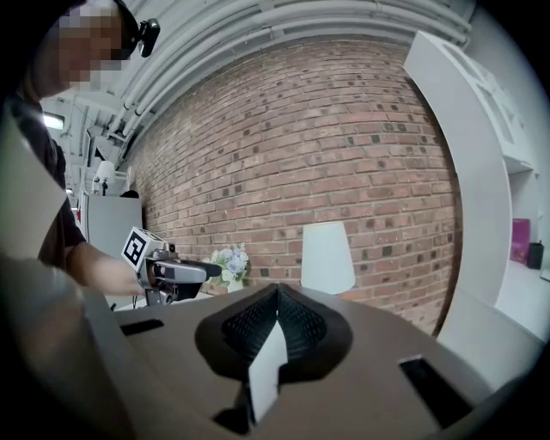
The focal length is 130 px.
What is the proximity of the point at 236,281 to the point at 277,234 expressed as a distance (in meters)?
0.272

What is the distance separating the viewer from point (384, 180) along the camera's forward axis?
0.428m

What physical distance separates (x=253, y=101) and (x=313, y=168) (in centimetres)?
55.1

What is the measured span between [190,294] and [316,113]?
2.619ft

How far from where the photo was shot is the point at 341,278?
0.940ft

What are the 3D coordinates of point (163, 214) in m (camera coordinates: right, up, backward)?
(-0.908, 0.052, -0.835)

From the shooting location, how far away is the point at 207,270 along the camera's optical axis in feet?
0.700

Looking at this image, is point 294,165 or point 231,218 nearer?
point 294,165

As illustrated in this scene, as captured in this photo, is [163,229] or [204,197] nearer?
[204,197]

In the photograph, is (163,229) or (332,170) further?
(163,229)

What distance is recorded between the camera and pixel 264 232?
58.4 centimetres

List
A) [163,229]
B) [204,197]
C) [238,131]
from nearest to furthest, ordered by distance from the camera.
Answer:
[238,131]
[204,197]
[163,229]

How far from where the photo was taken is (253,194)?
0.594 metres

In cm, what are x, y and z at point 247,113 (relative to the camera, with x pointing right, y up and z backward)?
(-17.3, 59.8, -59.4)

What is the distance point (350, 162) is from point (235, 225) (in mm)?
596

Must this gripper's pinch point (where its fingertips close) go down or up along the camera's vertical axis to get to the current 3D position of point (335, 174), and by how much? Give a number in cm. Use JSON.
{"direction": "up", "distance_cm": 24.0}

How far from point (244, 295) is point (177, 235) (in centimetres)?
98.3

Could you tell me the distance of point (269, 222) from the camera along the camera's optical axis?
57.5cm

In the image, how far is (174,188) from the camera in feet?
2.568

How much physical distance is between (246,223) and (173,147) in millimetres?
942

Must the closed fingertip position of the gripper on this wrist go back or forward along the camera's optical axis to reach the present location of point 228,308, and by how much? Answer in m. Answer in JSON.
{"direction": "back", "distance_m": 0.047}

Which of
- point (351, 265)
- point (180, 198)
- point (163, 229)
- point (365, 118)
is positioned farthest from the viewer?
point (163, 229)

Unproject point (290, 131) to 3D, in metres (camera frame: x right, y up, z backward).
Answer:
(0.055, 0.413, -0.532)

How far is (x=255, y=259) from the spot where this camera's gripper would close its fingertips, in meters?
0.523

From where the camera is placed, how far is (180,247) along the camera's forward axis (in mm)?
777

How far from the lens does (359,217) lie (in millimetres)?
465

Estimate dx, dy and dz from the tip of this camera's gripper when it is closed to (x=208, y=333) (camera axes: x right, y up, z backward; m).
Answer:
(-0.022, 0.005, 0.066)
